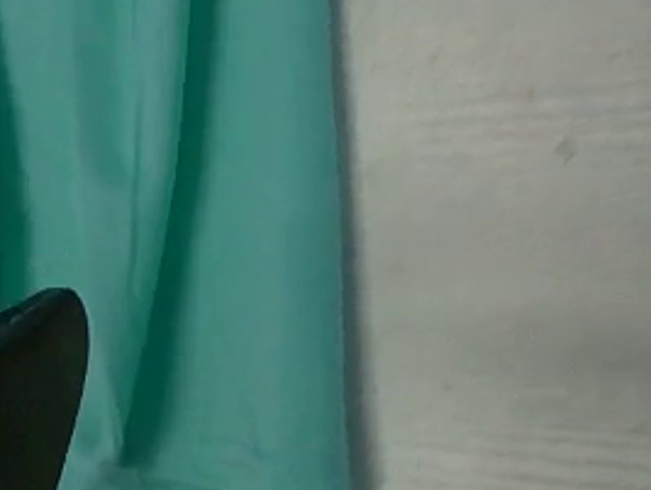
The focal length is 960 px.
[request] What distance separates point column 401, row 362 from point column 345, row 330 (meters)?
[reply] 0.018 m
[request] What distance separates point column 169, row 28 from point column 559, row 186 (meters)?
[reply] 0.120 m
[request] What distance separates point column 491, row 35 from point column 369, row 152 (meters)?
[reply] 0.045 m
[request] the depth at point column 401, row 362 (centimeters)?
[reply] 25.8 cm
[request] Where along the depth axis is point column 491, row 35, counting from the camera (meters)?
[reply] 0.242 m
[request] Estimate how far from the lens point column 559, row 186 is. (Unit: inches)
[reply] 9.3 in
